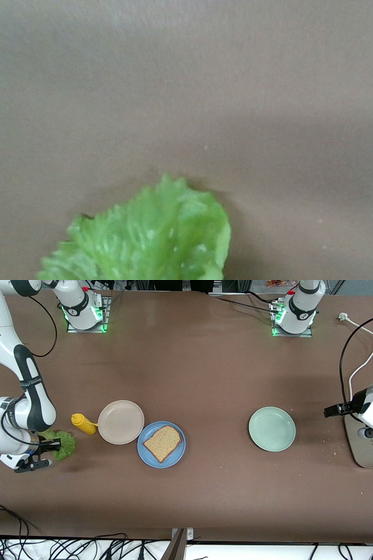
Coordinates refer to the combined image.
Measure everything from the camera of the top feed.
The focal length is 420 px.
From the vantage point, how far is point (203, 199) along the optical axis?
0.151 m

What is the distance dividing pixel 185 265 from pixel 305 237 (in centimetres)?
4.6

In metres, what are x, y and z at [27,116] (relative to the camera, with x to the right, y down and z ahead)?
(-0.058, -0.008, 0.163)

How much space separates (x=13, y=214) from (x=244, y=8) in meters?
0.118

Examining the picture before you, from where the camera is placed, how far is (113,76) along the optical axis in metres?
0.154

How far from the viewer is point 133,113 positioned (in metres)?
0.155

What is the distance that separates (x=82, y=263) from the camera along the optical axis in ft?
0.540

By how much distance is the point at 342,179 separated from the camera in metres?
0.145

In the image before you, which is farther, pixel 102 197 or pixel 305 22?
pixel 102 197

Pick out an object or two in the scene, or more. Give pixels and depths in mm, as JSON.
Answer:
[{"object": "leaf", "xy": [129, 269], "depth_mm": 154}]

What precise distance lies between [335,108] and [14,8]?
0.388ft

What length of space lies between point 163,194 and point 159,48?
0.052 metres

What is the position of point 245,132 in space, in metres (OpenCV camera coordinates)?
(0.022, -0.003, 0.149)

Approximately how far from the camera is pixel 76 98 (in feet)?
0.518

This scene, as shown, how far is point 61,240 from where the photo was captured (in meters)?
0.169

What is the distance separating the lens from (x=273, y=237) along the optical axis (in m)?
0.153

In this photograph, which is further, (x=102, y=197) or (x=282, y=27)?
(x=102, y=197)
